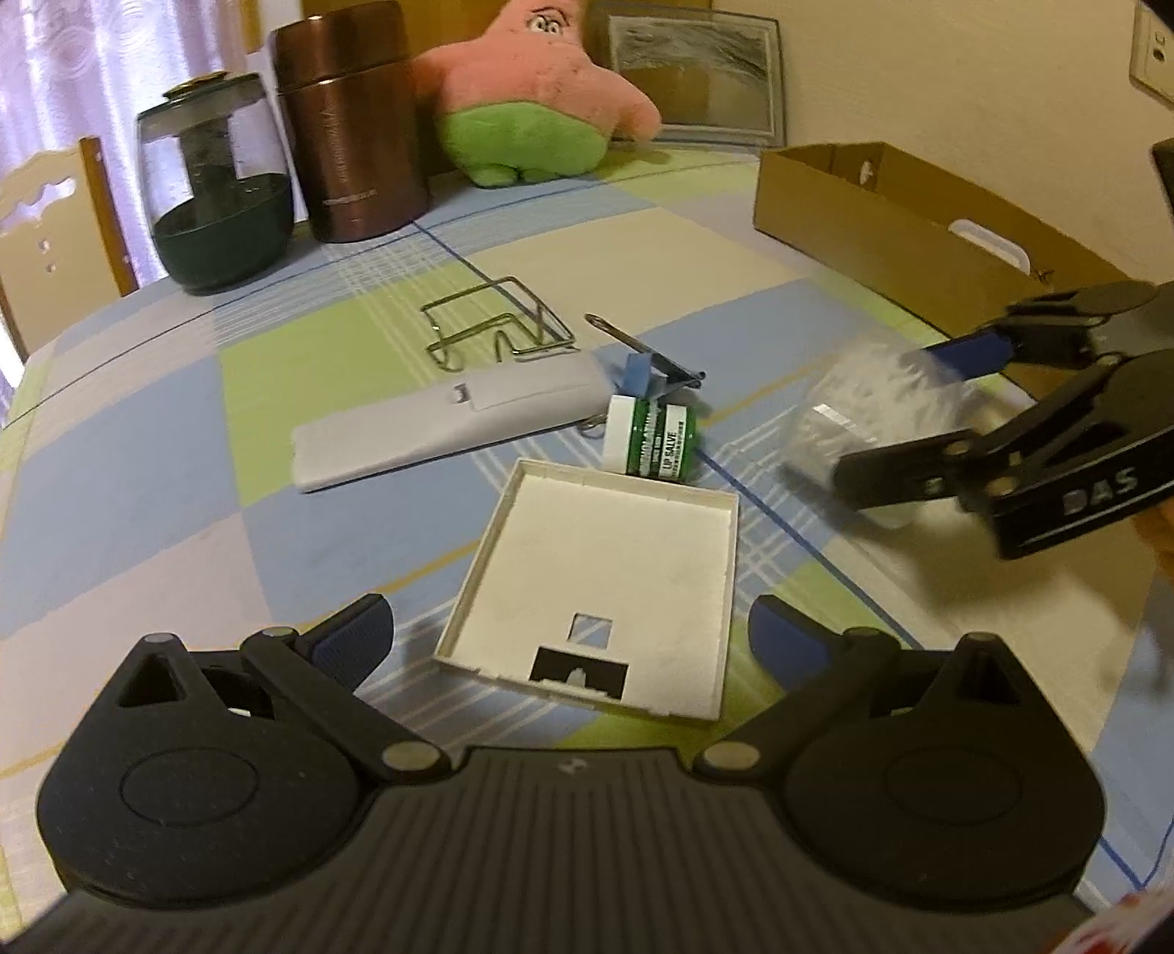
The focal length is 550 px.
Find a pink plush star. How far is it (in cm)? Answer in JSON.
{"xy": [536, 96], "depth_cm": 36.8}
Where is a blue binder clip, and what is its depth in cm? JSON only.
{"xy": [653, 379], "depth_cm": 21.3}
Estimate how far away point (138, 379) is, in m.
0.27
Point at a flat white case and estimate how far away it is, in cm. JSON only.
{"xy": [447, 425], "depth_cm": 21.9}
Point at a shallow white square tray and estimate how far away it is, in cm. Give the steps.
Pixel: (609, 572)
Edges: (471, 566), (731, 612)
Size in the image = sqrt((731 - 471)^2 + (612 - 566)^2) = 264 px
Real size ≈ 8.8 cm
Depth = focal length * real size / size in the image = 550 * 8.8 / 264 = 18.3 cm
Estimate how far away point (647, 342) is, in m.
0.27
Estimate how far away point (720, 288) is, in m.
0.31
